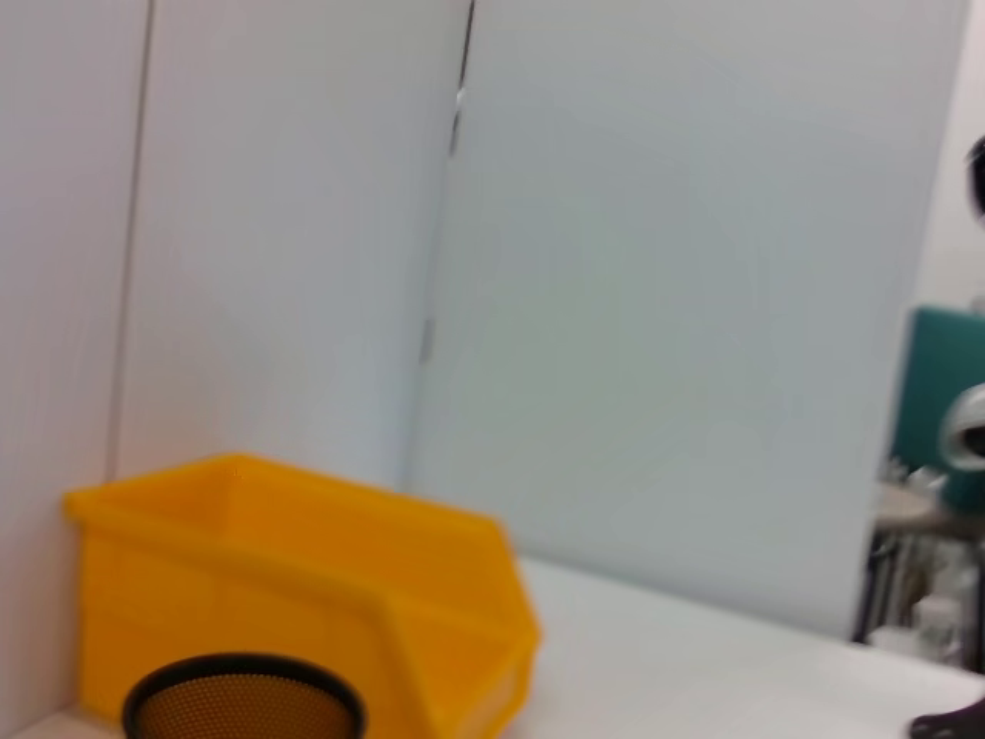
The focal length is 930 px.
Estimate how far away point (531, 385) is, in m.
0.855
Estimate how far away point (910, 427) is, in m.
1.658
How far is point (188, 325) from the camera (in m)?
0.559
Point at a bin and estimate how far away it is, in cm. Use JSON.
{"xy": [234, 553], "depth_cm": 43.7}
